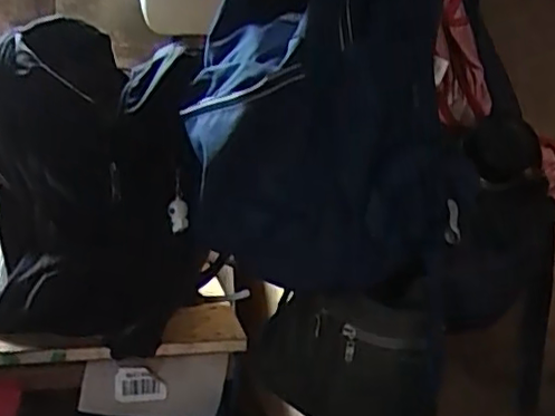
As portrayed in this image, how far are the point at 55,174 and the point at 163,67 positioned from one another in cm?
19.0

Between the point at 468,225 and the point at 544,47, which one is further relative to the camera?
the point at 544,47

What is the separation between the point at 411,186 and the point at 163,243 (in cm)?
36.6

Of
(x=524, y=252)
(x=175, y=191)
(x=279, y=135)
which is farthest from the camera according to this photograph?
(x=175, y=191)

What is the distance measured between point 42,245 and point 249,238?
0.279 meters

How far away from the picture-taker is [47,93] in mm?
817

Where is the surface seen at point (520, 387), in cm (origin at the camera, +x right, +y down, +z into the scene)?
(34.7, 25.6, 96.7)

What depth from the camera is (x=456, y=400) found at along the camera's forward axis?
98.1 centimetres

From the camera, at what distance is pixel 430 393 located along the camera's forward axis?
72.1 cm

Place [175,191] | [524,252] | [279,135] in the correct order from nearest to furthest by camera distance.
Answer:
[279,135] → [524,252] → [175,191]

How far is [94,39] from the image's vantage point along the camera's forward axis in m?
0.948

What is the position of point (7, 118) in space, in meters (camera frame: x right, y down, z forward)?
(-0.309, -0.103, 0.810)

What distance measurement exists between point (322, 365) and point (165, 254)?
0.769ft

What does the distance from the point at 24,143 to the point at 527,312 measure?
649mm

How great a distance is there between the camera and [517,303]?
2.785 ft

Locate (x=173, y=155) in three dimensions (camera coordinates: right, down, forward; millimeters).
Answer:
(-121, -61, 814)

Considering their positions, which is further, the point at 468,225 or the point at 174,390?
the point at 174,390

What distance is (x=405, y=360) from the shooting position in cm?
73.6

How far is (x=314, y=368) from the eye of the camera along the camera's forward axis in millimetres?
777

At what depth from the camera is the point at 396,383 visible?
0.720 metres

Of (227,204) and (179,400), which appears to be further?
(179,400)

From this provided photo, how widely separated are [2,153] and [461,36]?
557 mm

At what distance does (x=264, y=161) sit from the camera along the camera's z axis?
659 millimetres
